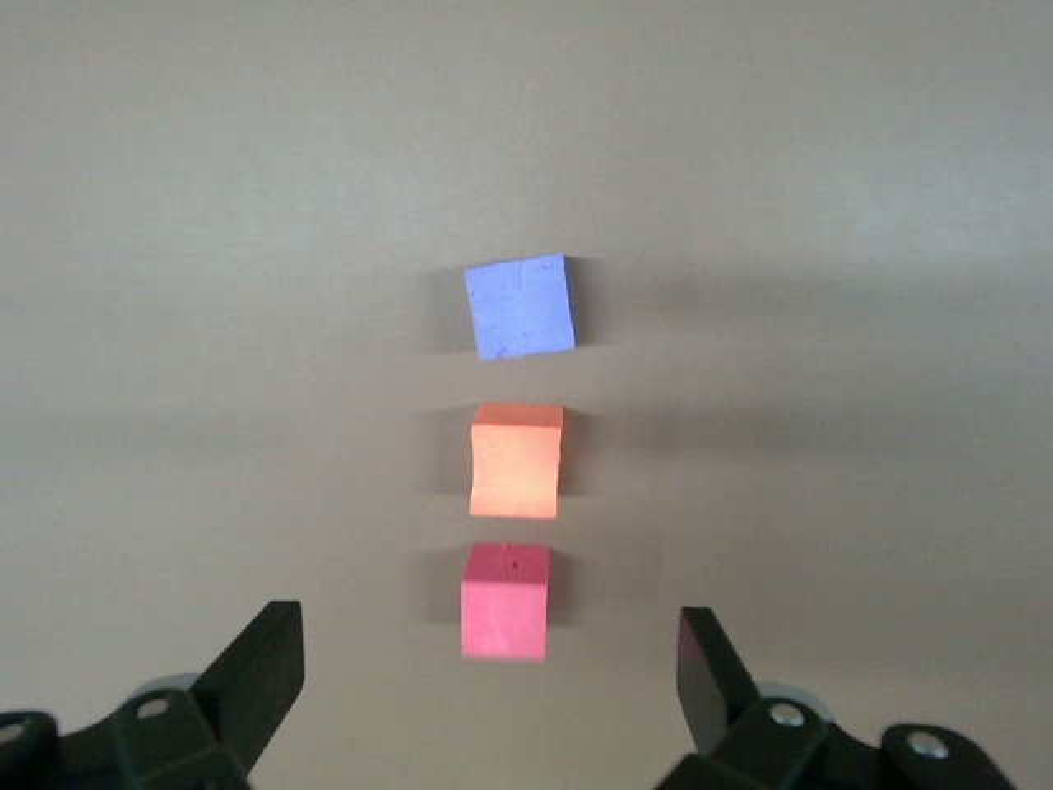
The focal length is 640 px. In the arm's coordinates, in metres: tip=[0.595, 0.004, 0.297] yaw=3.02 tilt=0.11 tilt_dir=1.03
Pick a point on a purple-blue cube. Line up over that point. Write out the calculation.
Purple-blue cube: pixel (520, 306)
Spot straight below the gripper: (534, 420)
Error right in the image ≈ -0.007 m
Error up in the image ≈ 0.076 m
Image right, in the arm's axes = (cos(yaw), sin(yaw)) = (cos(3.02), sin(3.02)) = (-0.993, 0.121)
Image up, in the arm's axes = (-sin(yaw), cos(yaw)) = (-0.121, -0.993)
Move = error right × image right + error up × image up = -0.007 × (-0.993, 0.121) + 0.076 × (-0.121, -0.993) = (-0.002, -0.076) m
Goal = tip + move = (0.595, 0.004) + (-0.002, -0.076) = (0.593, -0.072) m
Distance to move = √((-0.002)² + (-0.076)²) = 0.076 m
Lined up to begin with (within 0.02 m)? 0.076 ≥ 0.02, so no
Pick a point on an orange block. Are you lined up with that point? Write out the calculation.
Orange block: pixel (517, 460)
Spot straight below the gripper: (534, 420)
Error right in the image ≈ -0.011 m
Error up in the image ≈ -0.024 m
Image right, in the arm's axes = (cos(yaw), sin(yaw)) = (cos(3.02), sin(3.02)) = (-0.993, 0.121)
Image up, in the arm's axes = (-sin(yaw), cos(yaw)) = (-0.121, -0.993)
Move = error right × image right + error up × image up = -0.011 × (-0.993, 0.121) + (-0.024) × (-0.121, -0.993) = (0.014, 0.023) m
Goal = tip + move = (0.595, 0.004) + (0.014, 0.023) = (0.609, 0.027) m
Distance to move = √(0.014² + 0.023²) = 0.027 m
Lined up (within 0.02 m)? 0.027 ≥ 0.02, so no
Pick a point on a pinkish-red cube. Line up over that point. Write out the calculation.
Pinkish-red cube: pixel (504, 603)
Spot straight below the gripper: (534, 420)
Error right in the image ≈ -0.024 m
Error up in the image ≈ -0.129 m
Image right, in the arm's axes = (cos(yaw), sin(yaw)) = (cos(3.02), sin(3.02)) = (-0.993, 0.121)
Image up, in the arm's axes = (-sin(yaw), cos(yaw)) = (-0.121, -0.993)
Move = error right × image right + error up × image up = -0.024 × (-0.993, 0.121) + (-0.129) × (-0.121, -0.993) = (0.039, 0.125) m
Goal = tip + move = (0.595, 0.004) + (0.039, 0.125) = (0.634, 0.129) m
Distance to move = √(0.039² + 0.125²) = 0.131 m
Lined up to begin with (within 0.02 m)? 0.131 ≥ 0.02, so no
